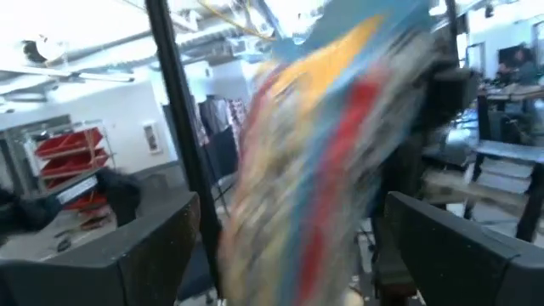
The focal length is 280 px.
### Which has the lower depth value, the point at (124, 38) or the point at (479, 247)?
the point at (479, 247)

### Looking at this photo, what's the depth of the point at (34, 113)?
approximately 349 cm

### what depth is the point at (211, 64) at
approximately 409 cm

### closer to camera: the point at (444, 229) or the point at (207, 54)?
the point at (444, 229)

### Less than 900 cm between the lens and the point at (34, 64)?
yes

